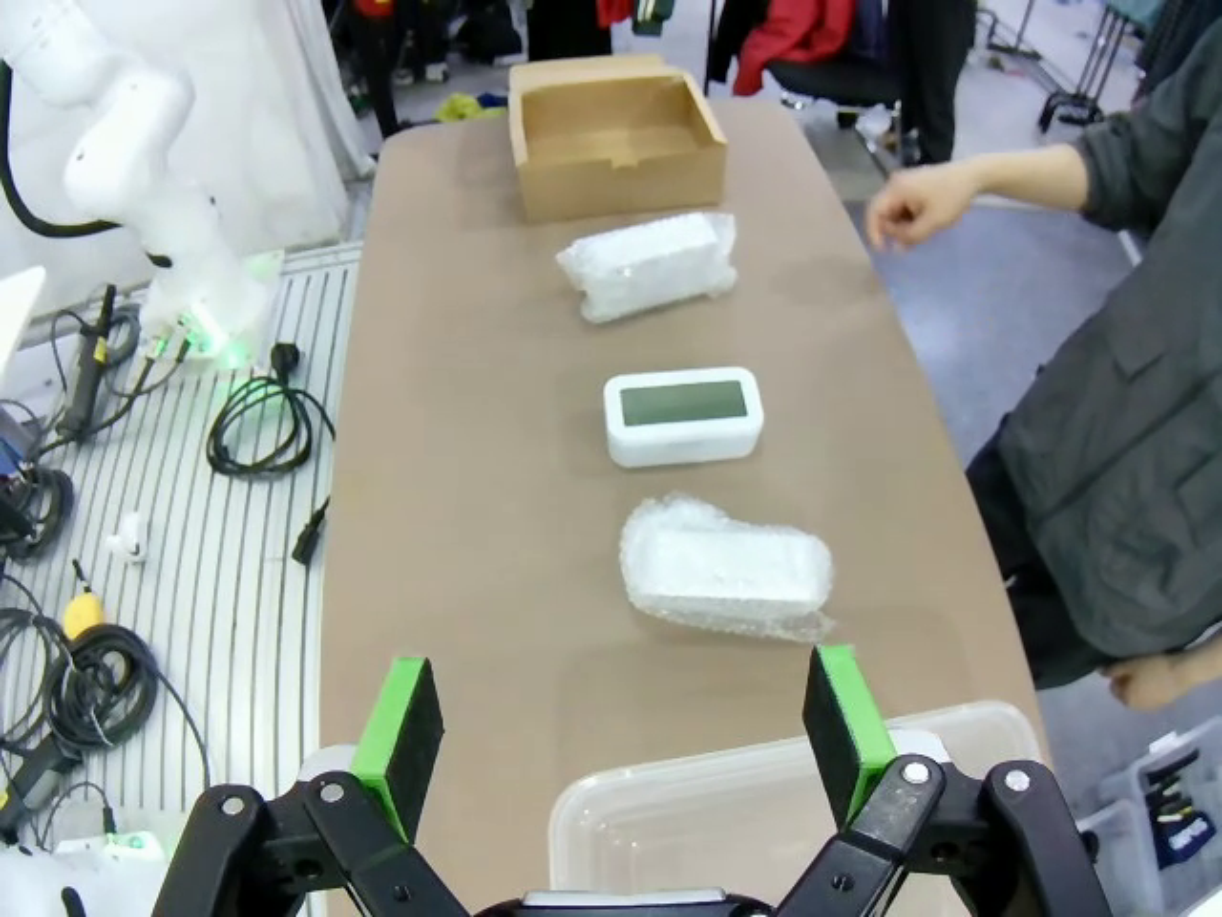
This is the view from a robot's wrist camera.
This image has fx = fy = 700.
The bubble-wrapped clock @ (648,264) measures 85 mm across.
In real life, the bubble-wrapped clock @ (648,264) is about 162 mm long.
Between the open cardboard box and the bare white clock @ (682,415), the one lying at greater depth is the open cardboard box.
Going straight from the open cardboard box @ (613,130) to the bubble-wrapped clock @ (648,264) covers 357 mm.
